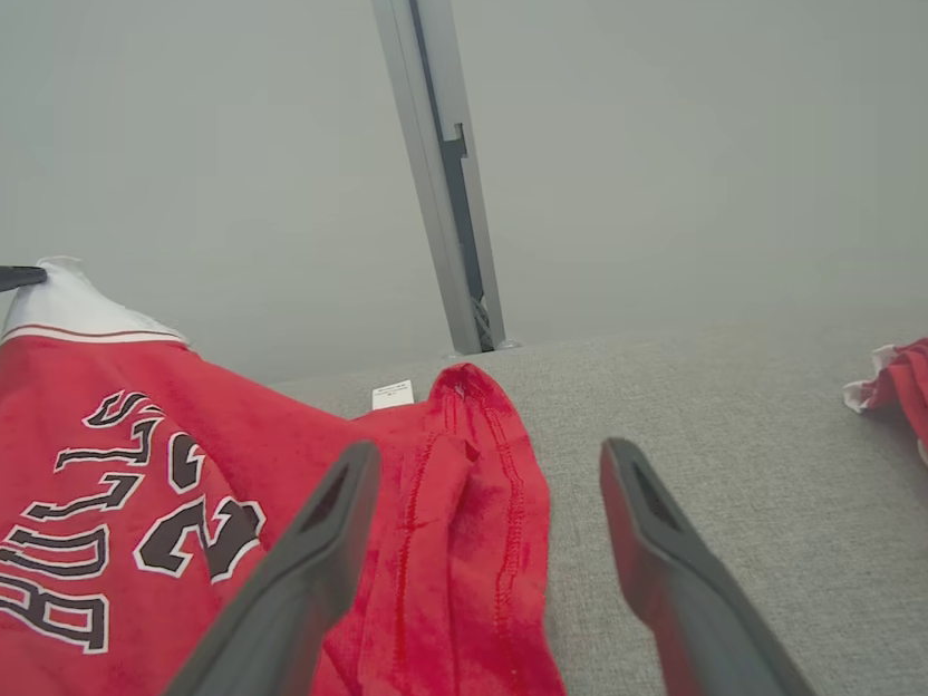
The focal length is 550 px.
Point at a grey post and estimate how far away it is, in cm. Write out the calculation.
Position in the image: (437, 151)
Opposite edges: (409, 161), (476, 146)
Size in the image = sqrt((476 - 409)^2 + (161 - 146)^2) = 69 px
Real size ≈ 7.4 cm
Depth = focal length * real size / size in the image = 550 * 7.4 / 69 = 59.0 cm
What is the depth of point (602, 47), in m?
0.55
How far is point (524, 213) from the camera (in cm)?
63.0
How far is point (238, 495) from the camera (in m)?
0.25
